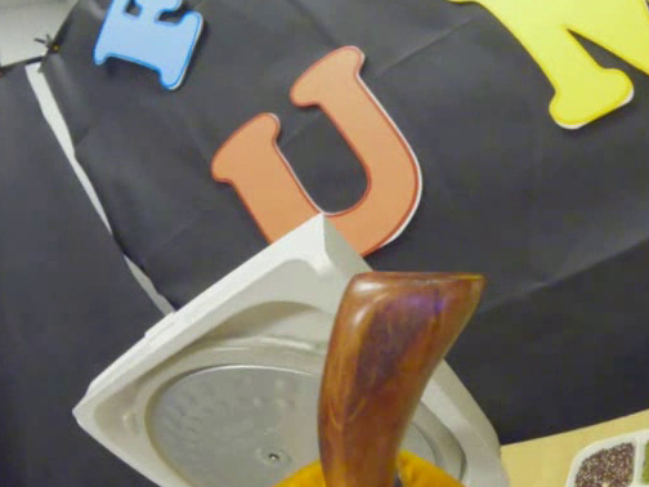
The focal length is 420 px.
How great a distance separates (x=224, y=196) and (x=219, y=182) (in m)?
0.028

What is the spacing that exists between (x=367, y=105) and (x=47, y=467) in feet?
3.265

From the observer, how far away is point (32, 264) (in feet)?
2.080

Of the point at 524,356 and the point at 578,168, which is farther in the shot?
the point at 524,356

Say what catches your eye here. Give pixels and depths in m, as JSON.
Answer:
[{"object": "wooden spoon", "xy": [375, 398], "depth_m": 0.077}]

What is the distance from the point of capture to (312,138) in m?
0.560

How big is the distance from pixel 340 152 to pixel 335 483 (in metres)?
0.506

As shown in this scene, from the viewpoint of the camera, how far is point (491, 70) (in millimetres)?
441

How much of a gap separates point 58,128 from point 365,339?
3.274 ft

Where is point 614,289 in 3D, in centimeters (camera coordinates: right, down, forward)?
(35.7, 5.4, 41.3)

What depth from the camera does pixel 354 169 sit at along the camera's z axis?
0.542 m

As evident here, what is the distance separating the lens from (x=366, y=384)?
0.077 meters

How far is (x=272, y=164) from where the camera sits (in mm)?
593

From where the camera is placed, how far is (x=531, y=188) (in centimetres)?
44.7

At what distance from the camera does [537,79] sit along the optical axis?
0.418 meters

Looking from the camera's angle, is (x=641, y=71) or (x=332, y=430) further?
(x=641, y=71)

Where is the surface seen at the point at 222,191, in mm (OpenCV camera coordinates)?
(-163, -96, 637)
